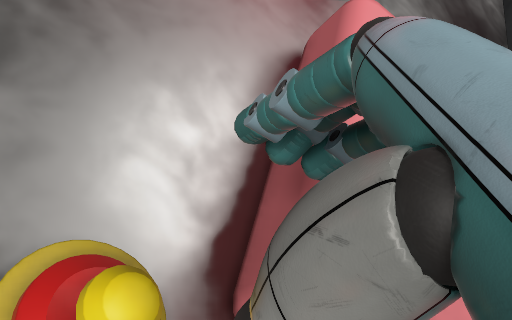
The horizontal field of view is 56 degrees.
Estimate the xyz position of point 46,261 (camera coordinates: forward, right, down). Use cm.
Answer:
(28.8, -12.5, 6.0)

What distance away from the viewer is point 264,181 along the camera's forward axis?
42.5 centimetres

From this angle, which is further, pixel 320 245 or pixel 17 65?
pixel 17 65

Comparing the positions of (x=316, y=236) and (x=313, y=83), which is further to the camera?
(x=313, y=83)

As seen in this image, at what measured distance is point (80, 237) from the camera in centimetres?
31.5

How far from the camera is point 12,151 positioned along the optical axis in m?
0.31

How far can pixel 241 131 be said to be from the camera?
233 mm

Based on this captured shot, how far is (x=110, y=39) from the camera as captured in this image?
1.296 feet

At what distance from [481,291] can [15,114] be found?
0.32 m

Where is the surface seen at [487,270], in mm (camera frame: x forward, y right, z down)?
(70, 34, 16)

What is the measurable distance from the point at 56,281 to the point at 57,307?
0.01 meters

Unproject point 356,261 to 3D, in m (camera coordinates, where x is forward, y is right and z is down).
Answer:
(0.089, 0.018, 0.019)

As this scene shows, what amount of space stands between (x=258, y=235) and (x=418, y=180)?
0.28m

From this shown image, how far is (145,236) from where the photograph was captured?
0.34m

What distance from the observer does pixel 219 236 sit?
0.38 meters

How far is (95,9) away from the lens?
0.40 meters

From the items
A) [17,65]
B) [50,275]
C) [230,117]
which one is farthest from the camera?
[230,117]

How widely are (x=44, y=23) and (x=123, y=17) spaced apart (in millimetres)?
69

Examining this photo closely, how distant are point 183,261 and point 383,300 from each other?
275 millimetres

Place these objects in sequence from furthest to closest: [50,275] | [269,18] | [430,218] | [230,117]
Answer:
[269,18] → [230,117] → [50,275] → [430,218]

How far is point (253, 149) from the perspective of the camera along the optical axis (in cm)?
43.4

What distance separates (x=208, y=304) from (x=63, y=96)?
0.18m
